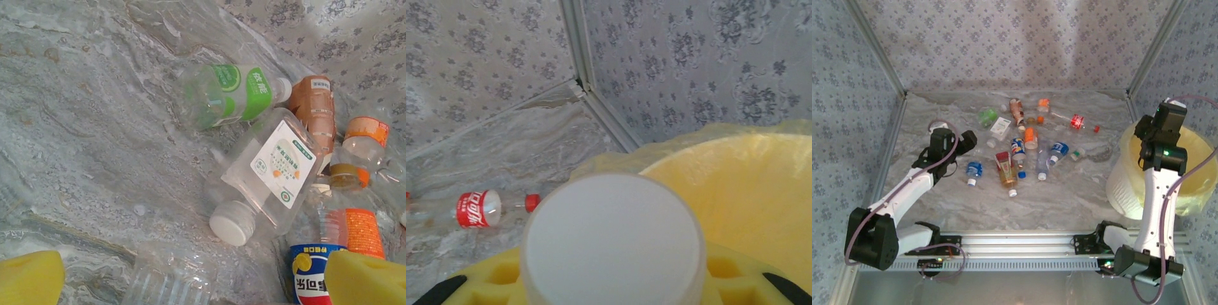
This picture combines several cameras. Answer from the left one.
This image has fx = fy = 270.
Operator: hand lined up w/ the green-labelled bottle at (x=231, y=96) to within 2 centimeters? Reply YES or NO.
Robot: NO
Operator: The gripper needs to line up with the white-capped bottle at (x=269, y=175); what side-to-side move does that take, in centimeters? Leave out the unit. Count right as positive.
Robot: 7.5
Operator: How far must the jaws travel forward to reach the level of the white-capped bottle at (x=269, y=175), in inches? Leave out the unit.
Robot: 6.5
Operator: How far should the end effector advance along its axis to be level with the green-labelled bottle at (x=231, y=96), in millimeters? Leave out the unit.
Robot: 204
